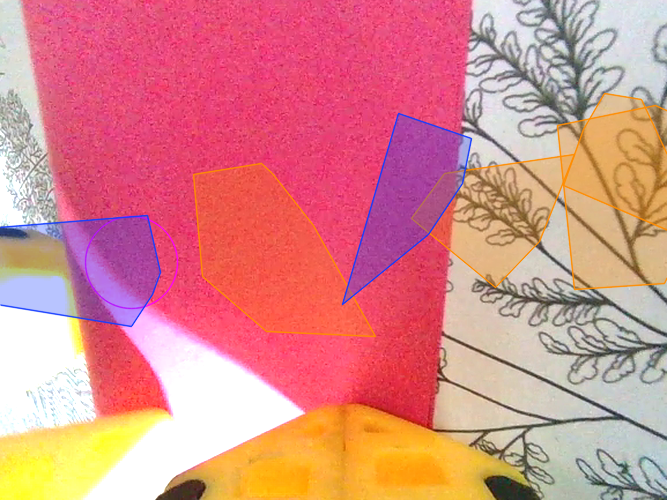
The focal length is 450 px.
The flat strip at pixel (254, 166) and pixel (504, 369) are 57 mm apart.
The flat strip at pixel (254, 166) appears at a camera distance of 87 mm.
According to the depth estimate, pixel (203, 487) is 61 mm from the camera.
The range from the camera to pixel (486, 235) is 65 mm.
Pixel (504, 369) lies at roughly 69 mm from the camera.
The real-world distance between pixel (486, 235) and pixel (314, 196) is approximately 31 mm.
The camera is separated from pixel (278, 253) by 89 mm.
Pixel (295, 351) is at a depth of 94 mm.
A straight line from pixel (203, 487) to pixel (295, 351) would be 36 mm long.
